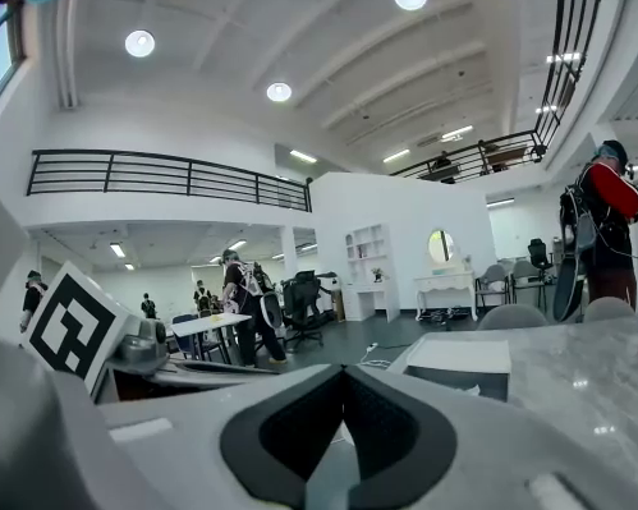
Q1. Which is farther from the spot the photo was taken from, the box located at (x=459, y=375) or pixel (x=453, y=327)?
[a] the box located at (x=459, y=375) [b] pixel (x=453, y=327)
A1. b

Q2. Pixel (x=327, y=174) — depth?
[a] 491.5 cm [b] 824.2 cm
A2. a

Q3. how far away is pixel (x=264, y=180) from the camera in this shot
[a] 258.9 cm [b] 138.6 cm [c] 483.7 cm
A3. c

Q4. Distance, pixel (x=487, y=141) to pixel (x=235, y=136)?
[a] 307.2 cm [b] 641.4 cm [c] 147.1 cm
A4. b

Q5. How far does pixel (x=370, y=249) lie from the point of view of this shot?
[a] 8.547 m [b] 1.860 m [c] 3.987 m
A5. c

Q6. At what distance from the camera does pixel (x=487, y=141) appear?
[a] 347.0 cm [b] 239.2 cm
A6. a

